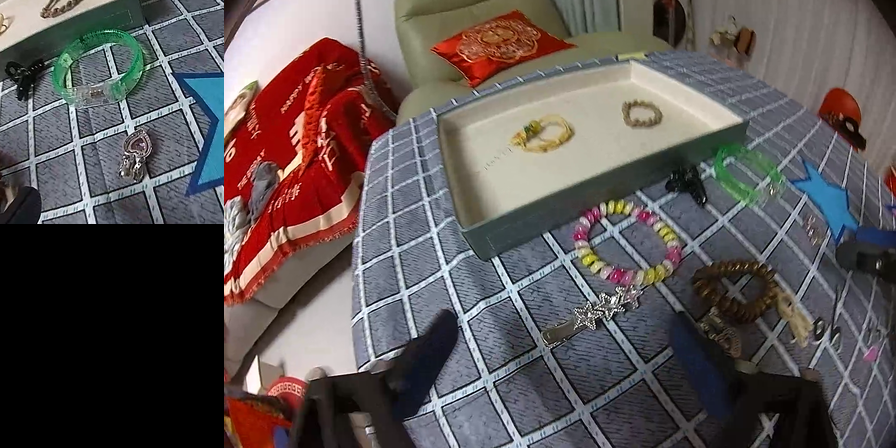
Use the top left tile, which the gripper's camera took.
width of the heart pendant near 135,154 in scene:
17 mm
the heart pendant near 135,154 maximum length:
34 mm
depth at the heart pendant near 135,154:
153 mm
